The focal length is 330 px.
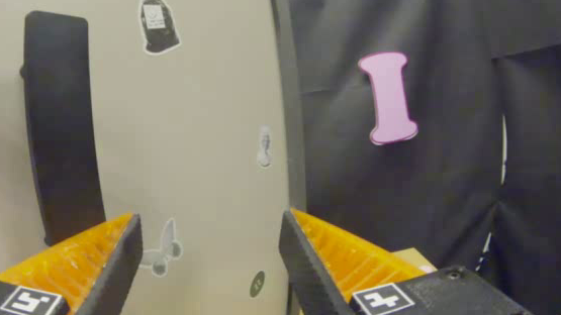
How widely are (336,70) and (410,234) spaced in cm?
64.6

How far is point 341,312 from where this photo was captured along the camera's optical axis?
0.280 feet

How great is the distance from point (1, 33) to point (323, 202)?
0.932 meters

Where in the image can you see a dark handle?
[62, 124]

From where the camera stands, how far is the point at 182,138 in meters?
0.245

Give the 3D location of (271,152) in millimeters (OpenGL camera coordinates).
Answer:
(-11, 6, -390)

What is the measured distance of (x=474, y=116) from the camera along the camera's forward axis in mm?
924

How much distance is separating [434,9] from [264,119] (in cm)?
89.4

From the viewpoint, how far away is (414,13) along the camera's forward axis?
2.947 feet

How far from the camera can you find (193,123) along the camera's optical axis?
10.10 inches

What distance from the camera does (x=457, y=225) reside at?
98.1 centimetres

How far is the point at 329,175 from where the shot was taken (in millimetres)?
956

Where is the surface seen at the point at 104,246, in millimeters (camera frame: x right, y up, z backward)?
(-68, -46, -115)

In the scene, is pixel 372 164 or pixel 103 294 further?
pixel 372 164

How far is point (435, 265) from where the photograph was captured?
1.010 m

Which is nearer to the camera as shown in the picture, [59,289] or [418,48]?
[59,289]

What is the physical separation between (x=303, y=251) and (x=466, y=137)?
1009 mm

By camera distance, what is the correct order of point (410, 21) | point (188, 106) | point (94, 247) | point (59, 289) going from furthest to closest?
point (410, 21) → point (188, 106) → point (94, 247) → point (59, 289)
